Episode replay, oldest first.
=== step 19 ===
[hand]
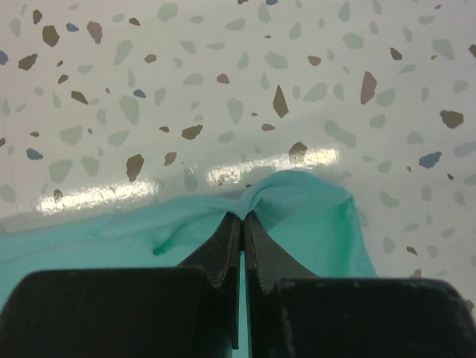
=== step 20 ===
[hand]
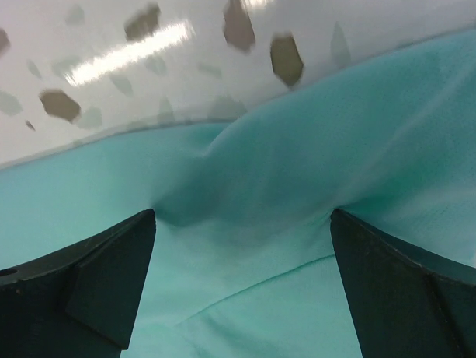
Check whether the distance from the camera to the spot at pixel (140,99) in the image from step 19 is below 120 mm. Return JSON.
{"answer": false}
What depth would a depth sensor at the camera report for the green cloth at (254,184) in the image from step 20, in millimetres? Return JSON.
{"answer_mm": 144}
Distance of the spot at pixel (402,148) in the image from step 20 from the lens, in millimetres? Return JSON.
{"answer_mm": 124}
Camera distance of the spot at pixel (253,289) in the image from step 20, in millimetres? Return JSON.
{"answer_mm": 184}
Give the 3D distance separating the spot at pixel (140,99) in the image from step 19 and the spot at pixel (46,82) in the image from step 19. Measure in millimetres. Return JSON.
{"answer_mm": 86}
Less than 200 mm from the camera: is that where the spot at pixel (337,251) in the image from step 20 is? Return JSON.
{"answer": true}
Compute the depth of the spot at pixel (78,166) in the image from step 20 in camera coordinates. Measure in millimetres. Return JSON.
{"answer_mm": 168}
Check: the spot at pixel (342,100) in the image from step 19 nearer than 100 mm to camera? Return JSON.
{"answer": false}
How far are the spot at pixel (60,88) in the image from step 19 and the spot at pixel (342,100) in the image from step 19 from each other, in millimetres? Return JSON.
{"answer_mm": 245}
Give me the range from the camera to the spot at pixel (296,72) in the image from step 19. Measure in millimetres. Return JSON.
{"answer_mm": 257}
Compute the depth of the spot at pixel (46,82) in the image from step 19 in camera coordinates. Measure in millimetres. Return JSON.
{"answer_mm": 271}
